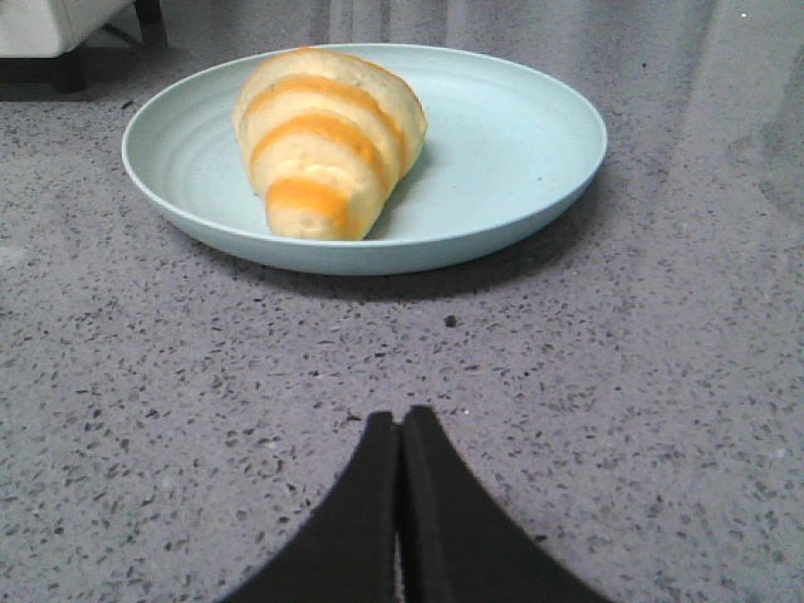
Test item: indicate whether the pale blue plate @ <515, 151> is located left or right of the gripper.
right

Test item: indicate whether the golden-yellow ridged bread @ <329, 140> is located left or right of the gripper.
left

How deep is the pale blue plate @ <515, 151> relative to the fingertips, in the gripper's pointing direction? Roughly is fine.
20 centimetres

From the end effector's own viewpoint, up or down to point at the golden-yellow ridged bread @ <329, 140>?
up

